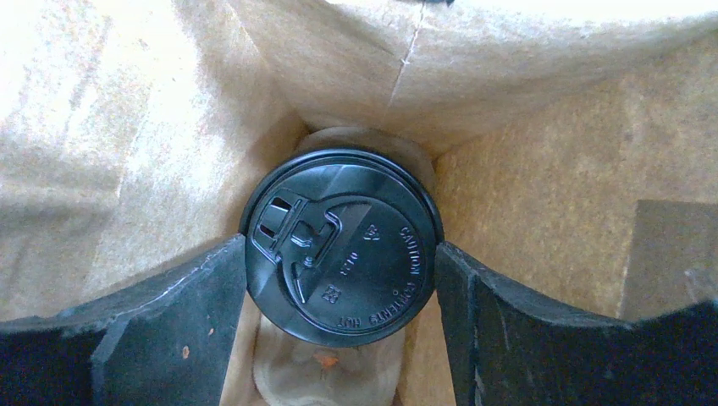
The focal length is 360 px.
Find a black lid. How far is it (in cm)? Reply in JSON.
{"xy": [339, 227], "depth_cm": 14.0}
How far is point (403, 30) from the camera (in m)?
0.09
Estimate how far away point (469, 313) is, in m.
0.10
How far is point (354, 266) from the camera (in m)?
0.14
